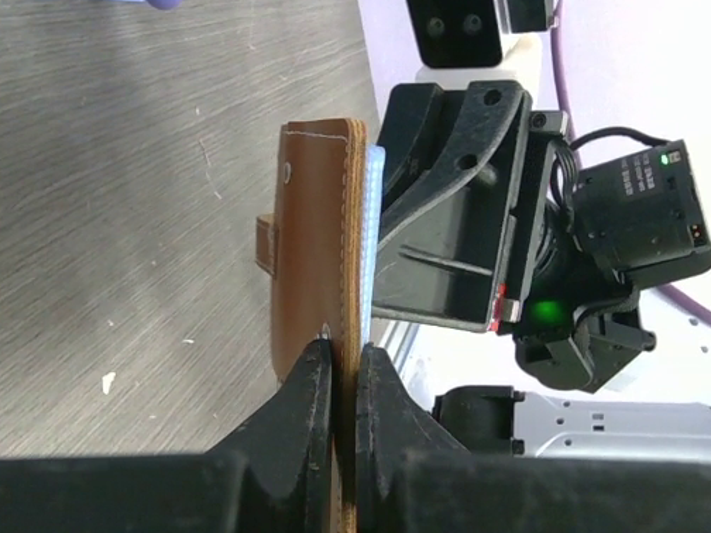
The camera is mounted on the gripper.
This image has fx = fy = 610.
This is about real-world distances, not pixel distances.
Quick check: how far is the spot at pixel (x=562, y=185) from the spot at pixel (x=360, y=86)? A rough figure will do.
roughly 42 cm
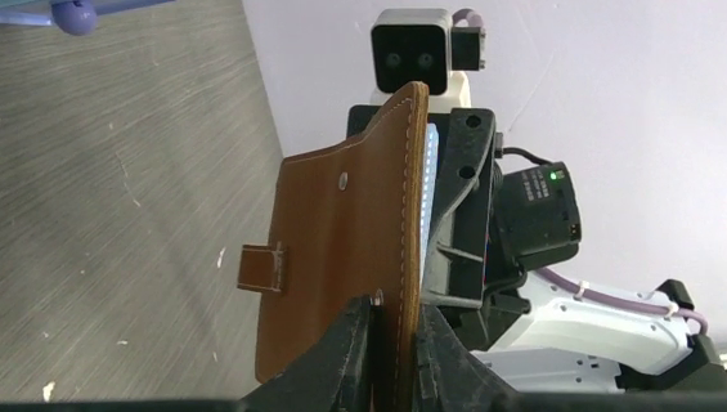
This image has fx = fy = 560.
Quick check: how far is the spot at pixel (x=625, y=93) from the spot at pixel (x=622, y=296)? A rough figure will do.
roughly 39 cm
